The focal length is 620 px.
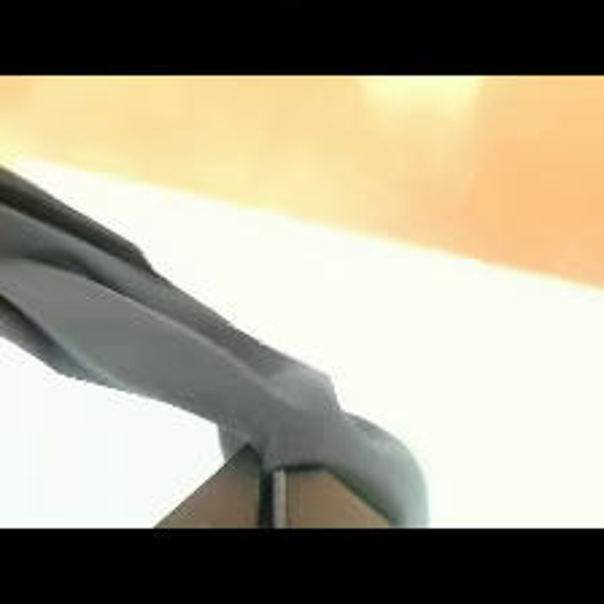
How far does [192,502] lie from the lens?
0.466 ft

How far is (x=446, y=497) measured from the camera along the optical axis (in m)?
0.57

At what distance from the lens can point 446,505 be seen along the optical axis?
56.5cm

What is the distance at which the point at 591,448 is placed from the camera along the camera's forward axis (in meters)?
0.55

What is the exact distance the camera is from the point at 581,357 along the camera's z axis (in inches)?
22.71

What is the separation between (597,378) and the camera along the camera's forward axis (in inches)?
22.30
